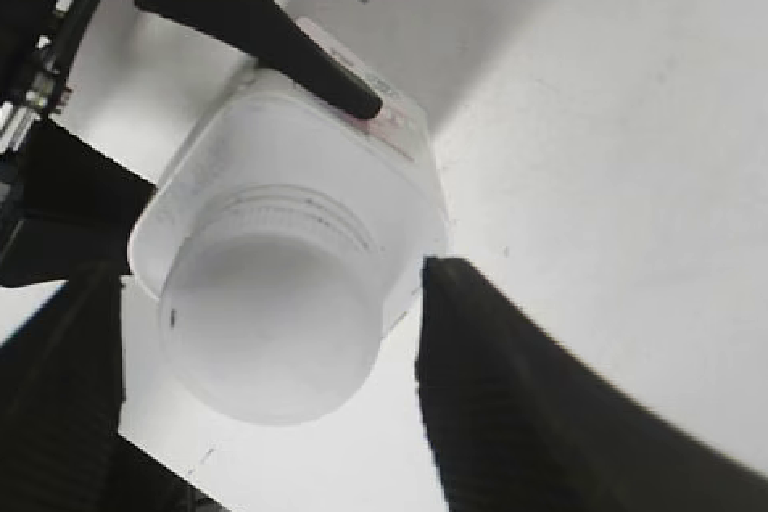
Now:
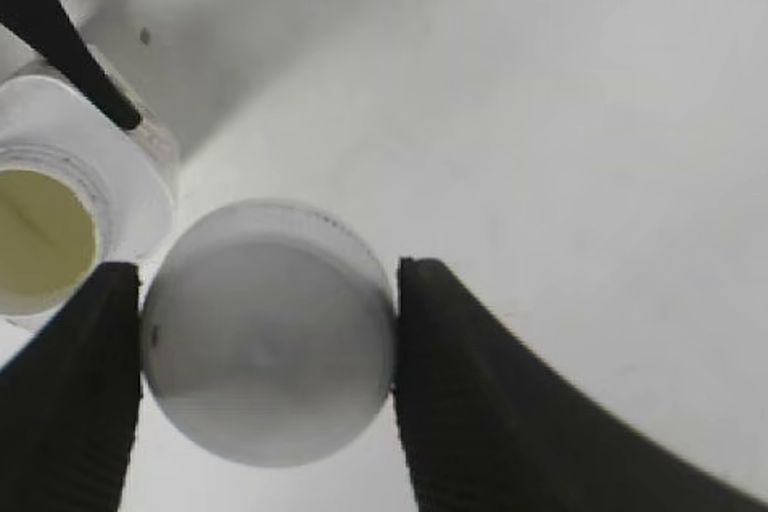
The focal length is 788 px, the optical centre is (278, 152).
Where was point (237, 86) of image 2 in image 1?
[487, 29]
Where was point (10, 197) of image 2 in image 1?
[250, 269]
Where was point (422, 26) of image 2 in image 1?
out of view
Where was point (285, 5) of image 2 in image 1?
out of view
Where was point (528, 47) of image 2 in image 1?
out of view
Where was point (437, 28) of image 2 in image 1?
out of view
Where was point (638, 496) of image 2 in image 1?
on the gripper
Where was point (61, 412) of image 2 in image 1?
on the gripper
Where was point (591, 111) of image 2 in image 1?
out of view
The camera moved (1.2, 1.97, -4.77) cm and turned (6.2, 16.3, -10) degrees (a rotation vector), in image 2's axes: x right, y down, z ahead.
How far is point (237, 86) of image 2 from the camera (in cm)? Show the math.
Match in image 1: (487, 29)
Lens distortion: small
Without the rotation = (487, 29) rotated by (-6.2, -16.3, 10) degrees = (268, 135)
Disparity in y = 135 - 86 = 49 px
Pixels from centre = 135 - 152 = -17 px
Depth = (focal length · move down - pixels from centre · move ahead) / disparity = (788 · 1.97 - (-17) · (-4.77)) / 49 = (1552.36 - 81.09) / 49 = 1471.27 / 49 = 30.0 cm
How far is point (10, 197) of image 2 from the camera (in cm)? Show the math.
Match in image 1: (250, 269)
Lens distortion: small
Without the rotation = (250, 269) rotated by (-6.2, -16.3, 10) degrees = (-16, 340)
Disparity in y = 340 - 197 = 143 px
Pixels from centre = 340 - 152 = 188 px
Depth = (focal length · move down - pixels from centre · move ahead) / disparity = (788 · 1.97 - 188 · (-4.77)) / 143 = (1552.36 - (-896.76)) / 143 = 2449.12 / 143 = 17.1 cm
